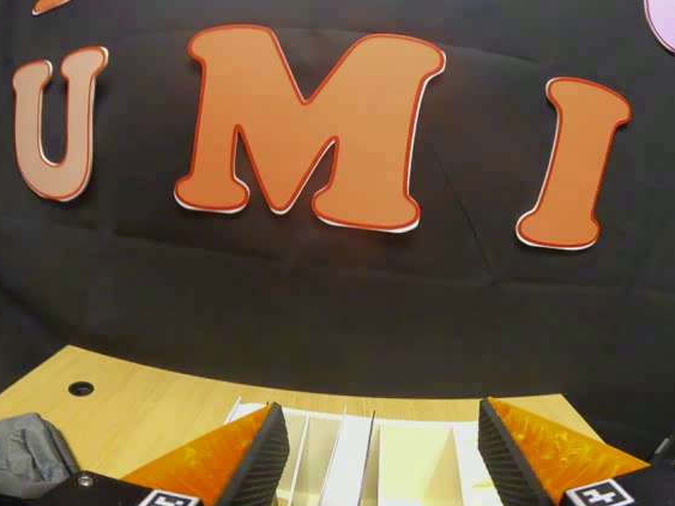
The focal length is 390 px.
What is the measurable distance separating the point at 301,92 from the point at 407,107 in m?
0.147

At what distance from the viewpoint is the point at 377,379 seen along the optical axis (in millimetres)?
677

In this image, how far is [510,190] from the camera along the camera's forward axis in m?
0.522

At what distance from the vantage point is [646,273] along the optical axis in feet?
1.835

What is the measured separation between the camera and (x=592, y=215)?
52.6 cm

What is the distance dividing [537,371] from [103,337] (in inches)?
35.30

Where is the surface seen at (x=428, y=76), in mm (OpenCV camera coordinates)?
(120, -274, 463)

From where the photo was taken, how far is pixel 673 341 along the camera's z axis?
1.982 ft

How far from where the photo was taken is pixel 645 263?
0.552 metres

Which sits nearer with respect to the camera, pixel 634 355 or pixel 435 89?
pixel 435 89

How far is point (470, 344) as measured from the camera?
24.92 inches

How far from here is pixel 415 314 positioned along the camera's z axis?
61.4cm

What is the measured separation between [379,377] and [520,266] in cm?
33.9

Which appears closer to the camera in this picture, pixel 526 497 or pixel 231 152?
pixel 526 497

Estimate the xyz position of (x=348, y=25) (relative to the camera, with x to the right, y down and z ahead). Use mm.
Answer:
(8, -362, 453)

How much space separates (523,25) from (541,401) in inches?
30.95

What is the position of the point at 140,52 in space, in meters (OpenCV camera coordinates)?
(-0.330, -0.366, 0.485)

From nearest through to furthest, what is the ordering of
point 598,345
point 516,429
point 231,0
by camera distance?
point 516,429
point 231,0
point 598,345

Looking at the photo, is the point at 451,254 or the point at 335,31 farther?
the point at 451,254

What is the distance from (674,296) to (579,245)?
32.5 cm

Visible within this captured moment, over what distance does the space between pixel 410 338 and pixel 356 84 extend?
466 mm

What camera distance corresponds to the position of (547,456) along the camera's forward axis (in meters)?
0.090

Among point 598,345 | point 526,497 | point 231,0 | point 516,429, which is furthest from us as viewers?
point 598,345
